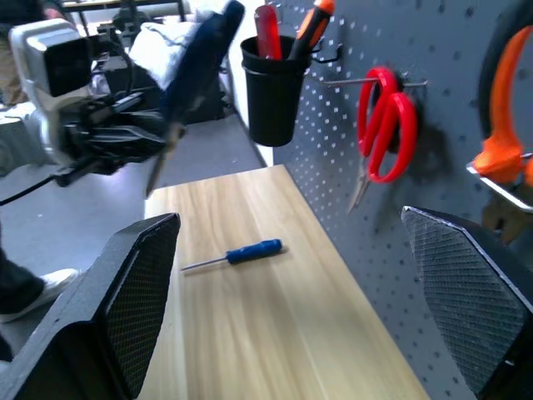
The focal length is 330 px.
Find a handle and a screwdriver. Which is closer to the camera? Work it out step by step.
Handle: pixel (400, 107), depth ≈ 24.5 cm
Screwdriver: pixel (317, 18), depth ≈ 32.9 cm
Comparison: 24.5 < 32.9
Answer: handle
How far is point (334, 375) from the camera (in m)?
0.350
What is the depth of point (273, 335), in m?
0.395
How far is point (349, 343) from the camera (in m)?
0.378
